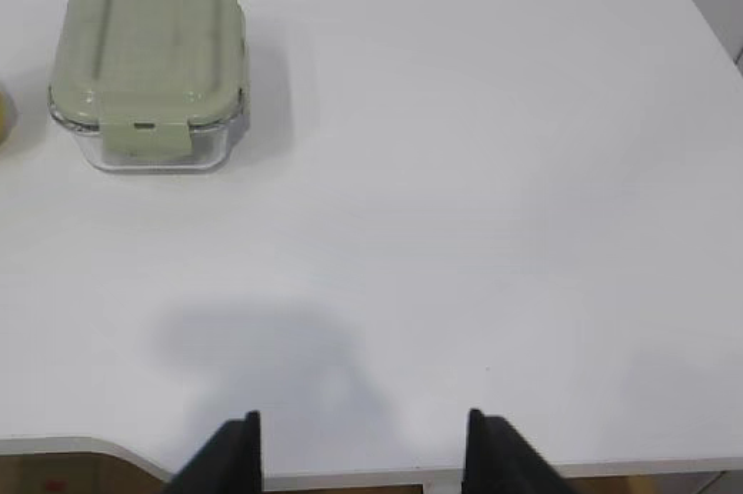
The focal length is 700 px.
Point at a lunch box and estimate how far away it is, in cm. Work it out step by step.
Position in the image: (149, 79)
Endpoints: (49, 87), (247, 87)
Size in pixels = 247 - 49 = 198 px
Real size ~ 10.5 cm
Depth = focal length * real size / size in pixels = 700 * 10.5 / 198 = 37.1 cm
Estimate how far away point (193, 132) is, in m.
0.384
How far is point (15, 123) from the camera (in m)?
0.441
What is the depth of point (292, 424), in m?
0.338
